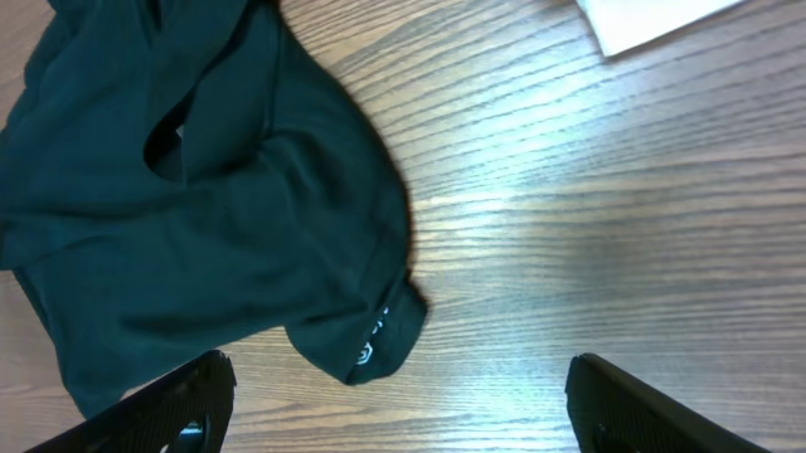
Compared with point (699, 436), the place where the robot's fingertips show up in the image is higher.
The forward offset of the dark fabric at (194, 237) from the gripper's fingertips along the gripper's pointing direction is 0.267m.
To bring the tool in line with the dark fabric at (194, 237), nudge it left.
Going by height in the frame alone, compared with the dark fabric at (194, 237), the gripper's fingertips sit lower.
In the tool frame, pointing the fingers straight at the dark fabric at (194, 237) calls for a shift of 0.193m to the left and 0.097m down.
